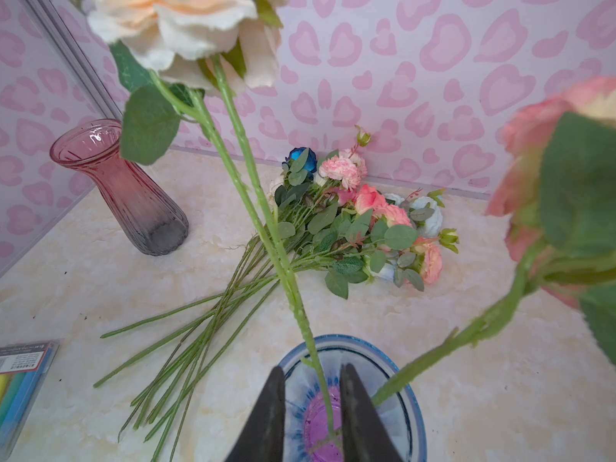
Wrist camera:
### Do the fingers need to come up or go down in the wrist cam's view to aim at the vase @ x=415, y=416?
down

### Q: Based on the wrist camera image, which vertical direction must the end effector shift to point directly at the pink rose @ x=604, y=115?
up

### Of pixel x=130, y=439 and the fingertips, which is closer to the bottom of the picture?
pixel x=130, y=439

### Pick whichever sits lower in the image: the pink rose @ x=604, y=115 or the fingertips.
the fingertips

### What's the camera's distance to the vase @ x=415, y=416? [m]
0.154

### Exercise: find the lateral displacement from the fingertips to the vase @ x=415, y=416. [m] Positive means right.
0.064

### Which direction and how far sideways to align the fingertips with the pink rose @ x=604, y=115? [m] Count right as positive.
0.086

